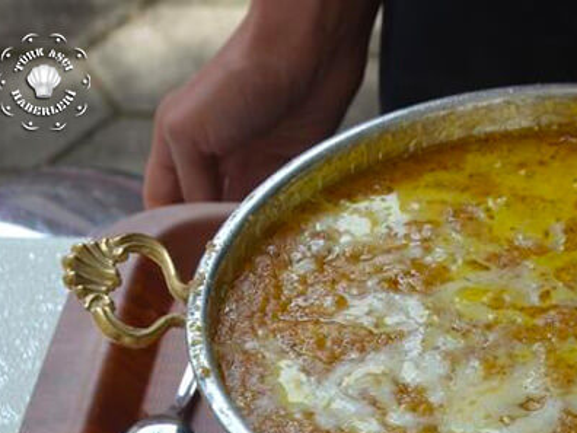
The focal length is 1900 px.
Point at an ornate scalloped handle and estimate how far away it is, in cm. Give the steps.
Location: (107, 279)
Edges: (75, 245), (168, 328)
Size in the image = sqrt((168 - 75)^2 + (328 - 245)^2) = 125 px
True size ≈ 4.8 cm
Distance from the camera = focal length * true size / size in the image = 1900 * 4.8 / 125 = 73.0 cm
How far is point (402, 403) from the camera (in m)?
0.71
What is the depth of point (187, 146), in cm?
100.6
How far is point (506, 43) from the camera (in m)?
1.02
